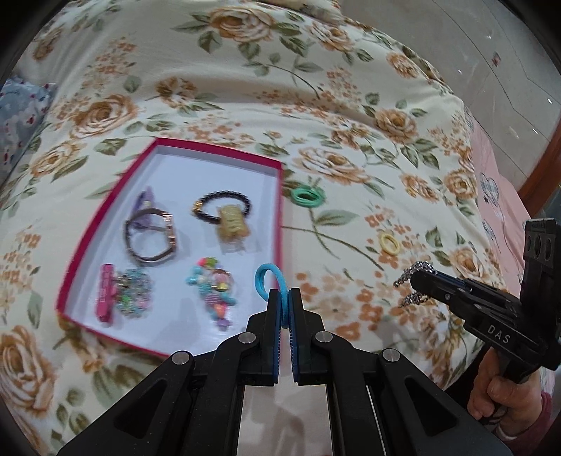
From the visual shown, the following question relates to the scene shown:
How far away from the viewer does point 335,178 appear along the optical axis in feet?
1.229

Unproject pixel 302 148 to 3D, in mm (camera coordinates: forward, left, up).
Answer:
(408, -36, 185)

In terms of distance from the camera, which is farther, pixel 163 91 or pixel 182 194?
pixel 163 91

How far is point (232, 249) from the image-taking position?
0.235 meters

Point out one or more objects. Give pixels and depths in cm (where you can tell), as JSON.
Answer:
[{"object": "watch", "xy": [151, 239], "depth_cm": 20.7}, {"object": "black bead bracelet", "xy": [224, 205]}, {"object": "red-rimmed white tray", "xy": [281, 218]}, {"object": "green hair tie", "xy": [309, 197]}, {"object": "blue hair tie", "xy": [267, 279]}, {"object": "yellow hair tie", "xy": [390, 244]}]

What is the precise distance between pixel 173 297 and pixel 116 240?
3.91 inches

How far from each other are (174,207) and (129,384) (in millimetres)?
206

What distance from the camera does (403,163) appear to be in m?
0.550

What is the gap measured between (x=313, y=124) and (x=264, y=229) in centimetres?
36.3

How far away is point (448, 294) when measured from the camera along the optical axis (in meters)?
0.131

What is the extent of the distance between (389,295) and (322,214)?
0.149 meters

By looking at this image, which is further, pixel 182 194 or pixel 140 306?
pixel 182 194

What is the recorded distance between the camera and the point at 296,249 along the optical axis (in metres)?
0.259

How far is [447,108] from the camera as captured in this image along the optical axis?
1.790ft

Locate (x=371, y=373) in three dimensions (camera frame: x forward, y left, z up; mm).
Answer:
(63, -31, -48)

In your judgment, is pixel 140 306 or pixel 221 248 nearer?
pixel 140 306

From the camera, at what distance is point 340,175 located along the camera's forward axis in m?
0.386

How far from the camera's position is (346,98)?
0.520 meters
